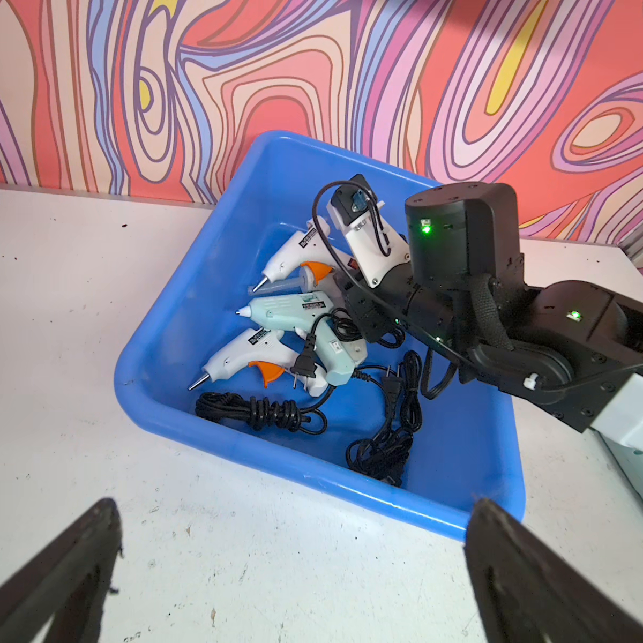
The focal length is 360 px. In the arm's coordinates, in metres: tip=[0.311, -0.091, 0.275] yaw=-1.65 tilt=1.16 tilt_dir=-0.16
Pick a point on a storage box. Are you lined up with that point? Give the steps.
Storage box: pixel (463, 465)
Spot straight below the gripper: (232, 590)
Error right in the picture ≈ 0.183 m
Error up in the picture ≈ 0.079 m
Picture right, in the arm's axes = (cos(yaw), sin(yaw)) = (cos(-1.65), sin(-1.65)) = (-0.079, -0.997)
Picture up, in the arm's axes = (-sin(yaw), cos(yaw)) = (0.997, -0.079)
Move = error right × picture right + error up × picture up = 0.183 × (-0.079, -0.997) + 0.079 × (0.997, -0.079) = (0.064, -0.189) m
Goal = tip + move = (0.311, -0.091) + (0.064, -0.189) = (0.375, -0.280) m
Distance to move = √(0.064² + (-0.189)²) = 0.200 m
Lined up (within 0.02 m)? 0.200 ≥ 0.02, so no
